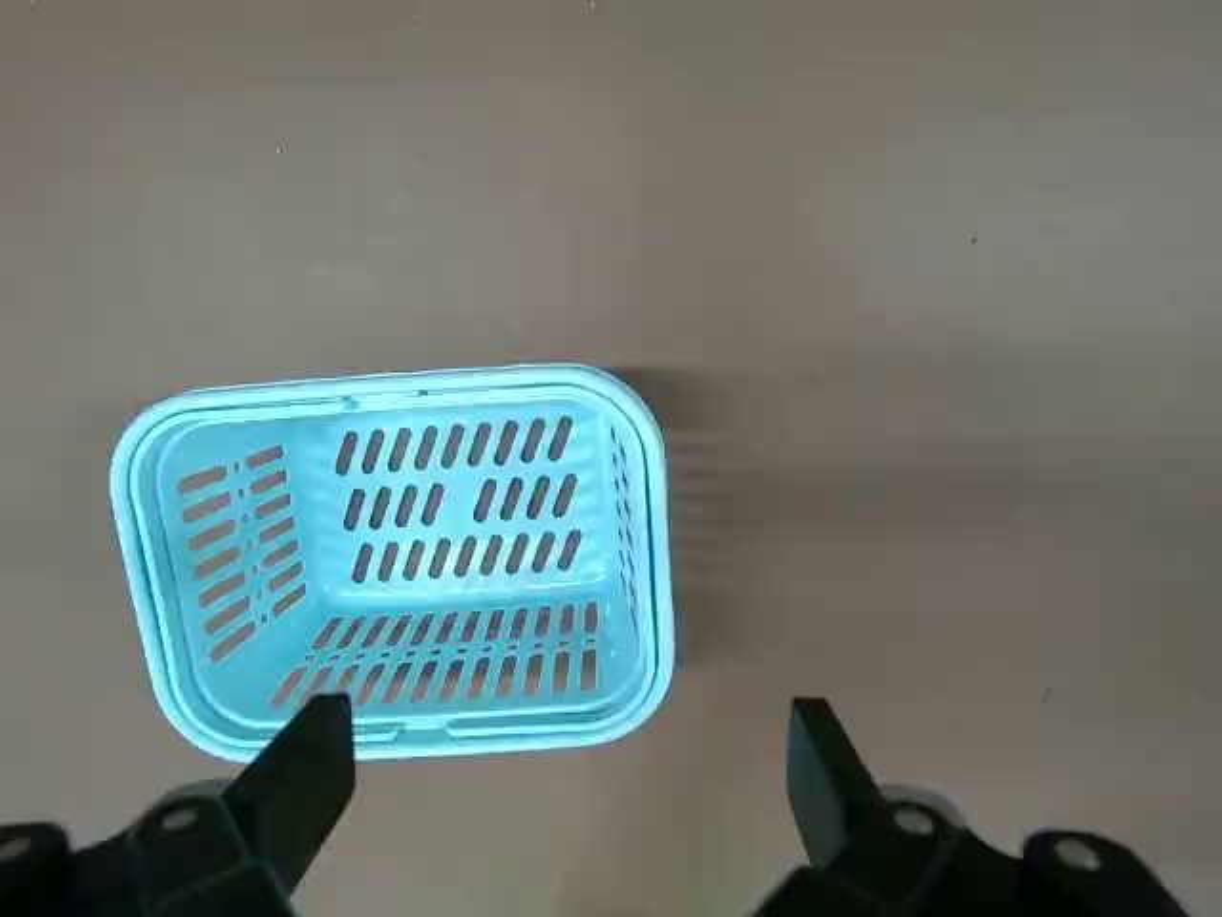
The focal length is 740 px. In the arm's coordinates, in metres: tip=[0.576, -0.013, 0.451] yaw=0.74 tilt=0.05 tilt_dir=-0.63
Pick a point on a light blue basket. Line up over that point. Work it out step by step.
Light blue basket: pixel (382, 388)
Spot straight below the gripper: (606, 439)
Gap right in the picture ≈ -0.124 m
Gap up in the picture ≈ 0.048 m
Picture right, in the arm's axes = (cos(yaw), sin(yaw)) = (cos(0.74), sin(0.74)) = (0.738, 0.674)
Picture up, in the arm's axes = (-sin(yaw), cos(yaw)) = (-0.674, 0.738)
Move = gap right * picture right + gap up * picture up = -0.124 * (0.738, 0.674) + 0.048 * (-0.674, 0.738) = (-0.124, -0.048) m
Goal = tip + move = (0.576, -0.013) + (-0.124, -0.048) = (0.452, -0.061) m
Length of the move = sqrt((-0.124)^2 + (-0.048)^2) = 0.133 m
Lined up before moving (within 0.02 m)? 0.133 >= 0.02, so no
